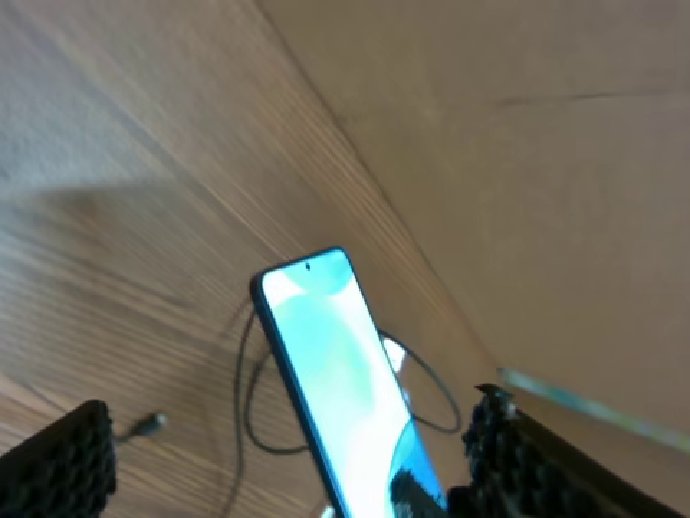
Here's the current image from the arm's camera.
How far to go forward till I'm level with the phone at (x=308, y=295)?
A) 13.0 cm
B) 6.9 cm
A
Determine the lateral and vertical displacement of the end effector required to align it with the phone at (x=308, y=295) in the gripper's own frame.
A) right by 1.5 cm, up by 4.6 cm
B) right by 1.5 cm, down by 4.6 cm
B
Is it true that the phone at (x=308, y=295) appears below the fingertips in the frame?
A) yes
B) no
B
